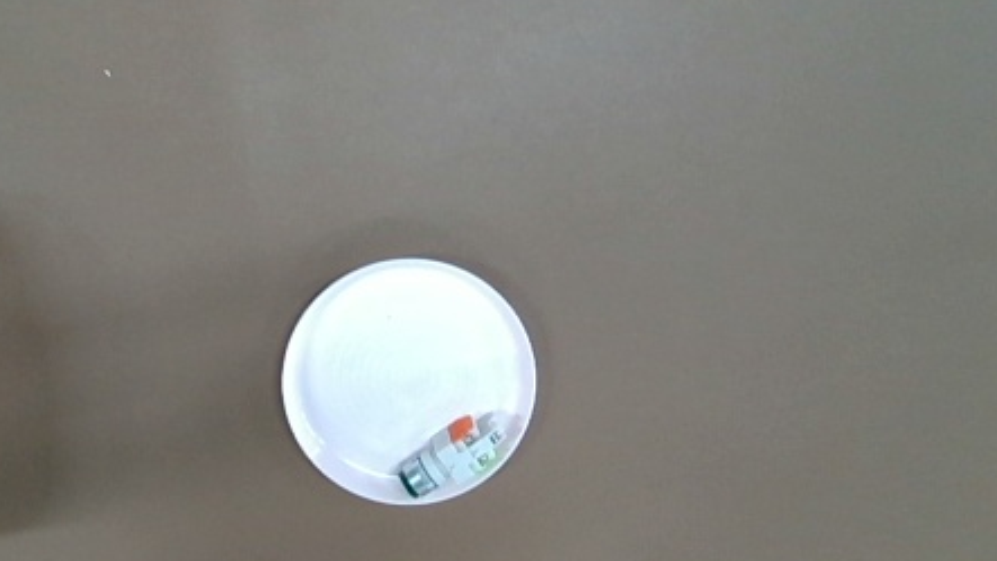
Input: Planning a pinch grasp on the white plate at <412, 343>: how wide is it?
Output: It's about 18.5 cm across.
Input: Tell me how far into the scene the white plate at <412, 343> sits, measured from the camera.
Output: Close to 64.5 cm.
